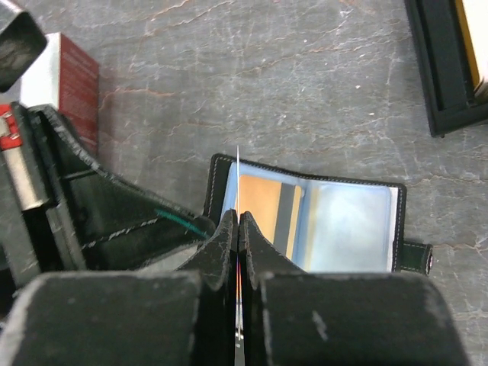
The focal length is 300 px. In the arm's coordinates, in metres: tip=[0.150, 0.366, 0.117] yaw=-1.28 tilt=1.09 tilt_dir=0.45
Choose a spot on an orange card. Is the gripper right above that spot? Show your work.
Orange card: pixel (263, 210)
Spot straight below the gripper: (272, 225)
Offset right in the image ≈ -0.008 m
Offset up in the image ≈ 0.013 m
Image right, in the arm's axes = (cos(yaw), sin(yaw)) = (cos(-1.28), sin(-1.28)) = (0.287, -0.958)
Image up, in the arm's axes = (-sin(yaw), cos(yaw)) = (0.958, 0.287)
Move = offset right * image right + offset up * image up = -0.008 * (0.287, -0.958) + 0.013 * (0.958, 0.287) = (0.010, 0.011) m
Target = tip + move = (0.150, 0.366) + (0.010, 0.011) = (0.160, 0.377) m
Distance to move = sqrt(0.010^2 + 0.011^2) = 0.015 m
Lined up (within 0.02 m)? 0.015 < 0.02, so yes
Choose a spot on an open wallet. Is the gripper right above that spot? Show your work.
Open wallet: pixel (343, 225)
Spot straight below the gripper: (272, 225)
Offset right in the image ≈ 0.053 m
Offset up in the image ≈ 0.000 m
Image right, in the arm's axes = (cos(yaw), sin(yaw)) = (cos(-1.28), sin(-1.28)) = (0.287, -0.958)
Image up, in the arm's axes = (-sin(yaw), cos(yaw)) = (0.958, 0.287)
Move = offset right * image right + offset up * image up = 0.053 * (0.287, -0.958) + 0.000 * (0.958, 0.287) = (0.015, -0.051) m
Target = tip + move = (0.150, 0.366) + (0.015, -0.051) = (0.165, 0.315) m
Distance to move = sqrt(0.015^2 + (-0.051)^2) = 0.053 m
Lined up (within 0.02 m)? 0.053 >= 0.02, so no
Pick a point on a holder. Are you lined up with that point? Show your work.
Holder: pixel (438, 76)
Spot straight below the gripper: (272, 225)
Offset right in the image ≈ 0.119 m
Offset up in the image ≈ 0.095 m
Image right, in the arm's axes = (cos(yaw), sin(yaw)) = (cos(-1.28), sin(-1.28)) = (0.287, -0.958)
Image up, in the arm's axes = (-sin(yaw), cos(yaw)) = (0.958, 0.287)
Move = offset right * image right + offset up * image up = 0.119 * (0.287, -0.958) + 0.095 * (0.958, 0.287) = (0.125, -0.087) m
Target = tip + move = (0.150, 0.366) + (0.125, -0.087) = (0.275, 0.279) m
Distance to move = sqrt(0.125^2 + (-0.087)^2) = 0.152 m
Lined up (within 0.02 m)? 0.152 >= 0.02, so no
